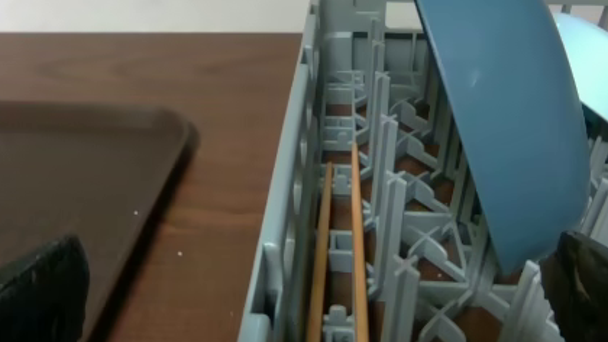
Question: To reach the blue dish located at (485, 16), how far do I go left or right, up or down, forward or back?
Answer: Go 6.5 cm to the right, 2.8 cm up and 10.0 cm forward.

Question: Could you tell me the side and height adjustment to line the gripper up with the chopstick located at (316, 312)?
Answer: The offset is 0.3 cm to the right and 13.3 cm down.

